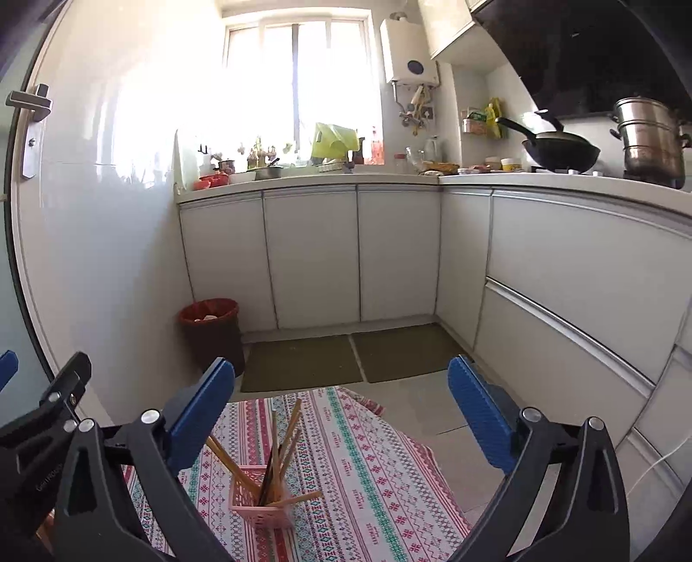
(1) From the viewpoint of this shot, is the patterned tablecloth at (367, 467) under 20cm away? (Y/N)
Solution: N
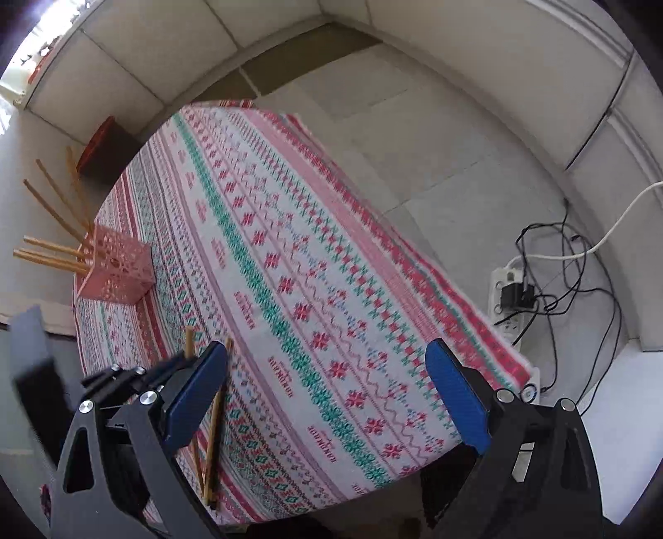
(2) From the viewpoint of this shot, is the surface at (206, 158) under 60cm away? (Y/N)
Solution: Y
